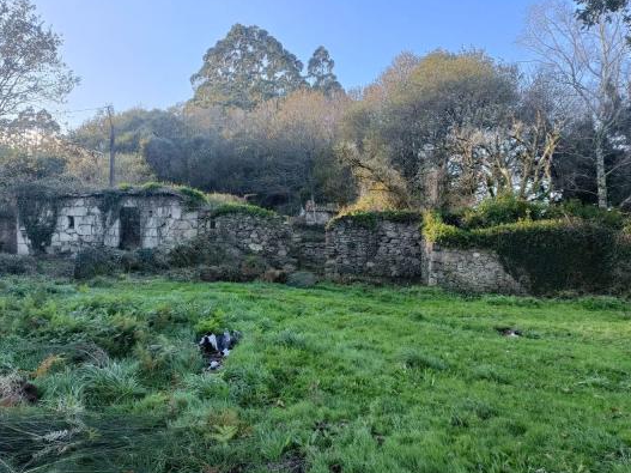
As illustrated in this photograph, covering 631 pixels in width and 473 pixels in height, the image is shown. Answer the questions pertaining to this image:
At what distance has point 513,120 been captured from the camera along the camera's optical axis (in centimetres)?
1994

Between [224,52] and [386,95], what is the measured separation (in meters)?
25.8

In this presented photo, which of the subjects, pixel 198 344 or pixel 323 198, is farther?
pixel 323 198

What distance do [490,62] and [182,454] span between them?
2327 centimetres

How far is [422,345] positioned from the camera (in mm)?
6384

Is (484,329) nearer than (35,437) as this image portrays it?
No

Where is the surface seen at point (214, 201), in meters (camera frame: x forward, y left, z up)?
(19.63, 4.10, 1.42)

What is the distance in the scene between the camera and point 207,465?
9.98 feet

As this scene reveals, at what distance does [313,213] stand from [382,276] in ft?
23.0

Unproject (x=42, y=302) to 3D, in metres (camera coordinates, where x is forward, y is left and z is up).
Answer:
(7.28, 4.17, -1.00)

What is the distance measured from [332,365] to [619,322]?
707cm

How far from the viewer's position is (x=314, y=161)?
2688 cm

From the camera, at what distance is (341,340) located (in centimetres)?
641

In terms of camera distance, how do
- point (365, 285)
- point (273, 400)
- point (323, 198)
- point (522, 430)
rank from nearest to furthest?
point (522, 430)
point (273, 400)
point (365, 285)
point (323, 198)

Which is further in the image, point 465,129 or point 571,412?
point 465,129

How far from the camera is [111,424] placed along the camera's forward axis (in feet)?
11.1

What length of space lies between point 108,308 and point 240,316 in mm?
1922

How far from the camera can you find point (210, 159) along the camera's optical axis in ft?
90.2

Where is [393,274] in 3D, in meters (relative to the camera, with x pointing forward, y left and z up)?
(16.50, -2.63, -1.29)

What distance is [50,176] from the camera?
75.5 feet

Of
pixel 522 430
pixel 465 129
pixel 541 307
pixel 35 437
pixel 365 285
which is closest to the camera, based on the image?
pixel 35 437

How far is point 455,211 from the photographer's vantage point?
1664cm

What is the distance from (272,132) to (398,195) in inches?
430
